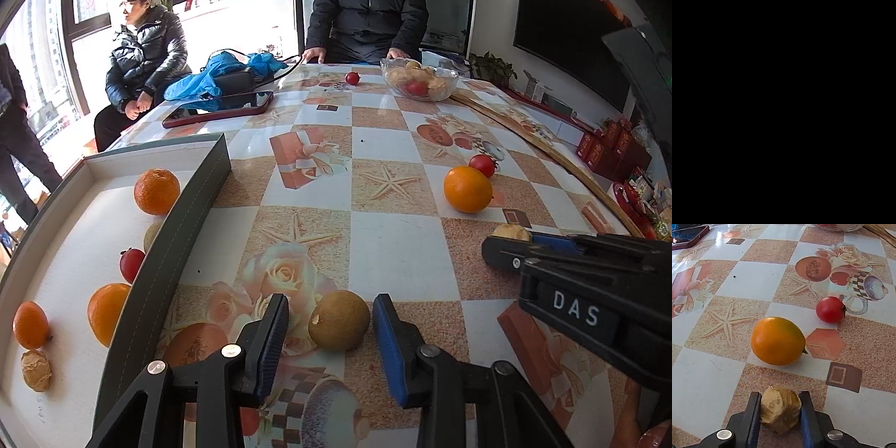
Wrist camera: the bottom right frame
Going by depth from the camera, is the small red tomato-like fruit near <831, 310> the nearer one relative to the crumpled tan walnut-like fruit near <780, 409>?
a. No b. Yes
a.
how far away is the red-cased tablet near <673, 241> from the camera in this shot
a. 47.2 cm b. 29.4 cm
b.
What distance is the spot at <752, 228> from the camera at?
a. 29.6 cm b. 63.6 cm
a.
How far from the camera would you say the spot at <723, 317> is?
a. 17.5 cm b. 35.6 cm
a.
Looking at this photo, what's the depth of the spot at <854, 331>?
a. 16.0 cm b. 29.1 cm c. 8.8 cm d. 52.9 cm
a.
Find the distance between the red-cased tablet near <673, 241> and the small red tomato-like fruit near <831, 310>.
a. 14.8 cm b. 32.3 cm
b.
